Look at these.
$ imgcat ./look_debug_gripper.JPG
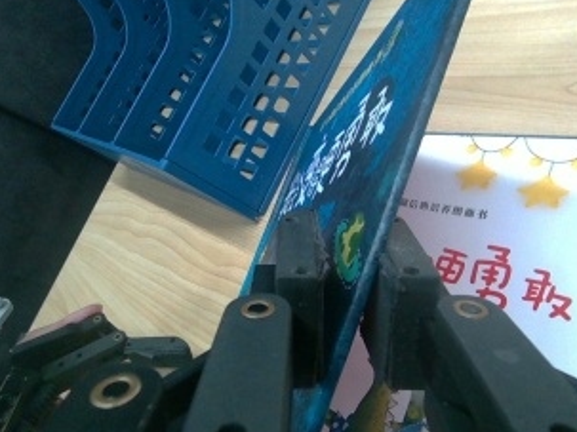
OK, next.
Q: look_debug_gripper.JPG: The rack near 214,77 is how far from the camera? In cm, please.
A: 25.9
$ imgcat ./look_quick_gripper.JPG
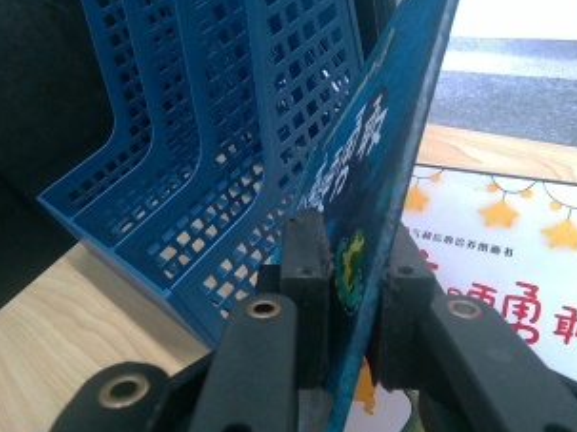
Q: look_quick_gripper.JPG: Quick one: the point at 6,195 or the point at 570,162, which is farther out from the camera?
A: point at 6,195
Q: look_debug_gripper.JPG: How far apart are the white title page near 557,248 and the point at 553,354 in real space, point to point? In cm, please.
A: 4.7
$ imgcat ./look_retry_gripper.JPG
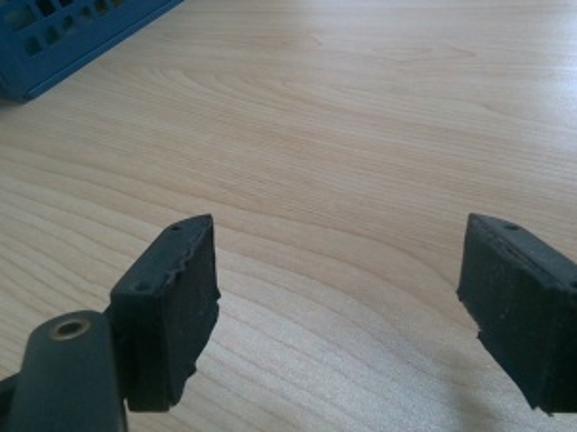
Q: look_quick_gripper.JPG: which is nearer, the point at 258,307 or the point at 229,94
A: point at 258,307
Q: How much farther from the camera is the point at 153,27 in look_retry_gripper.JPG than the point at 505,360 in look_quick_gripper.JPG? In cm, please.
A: 32.3
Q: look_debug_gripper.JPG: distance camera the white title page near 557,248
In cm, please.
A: 18.1
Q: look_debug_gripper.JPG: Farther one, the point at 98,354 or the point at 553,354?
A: point at 98,354
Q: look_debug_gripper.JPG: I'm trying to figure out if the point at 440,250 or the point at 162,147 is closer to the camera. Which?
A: point at 440,250
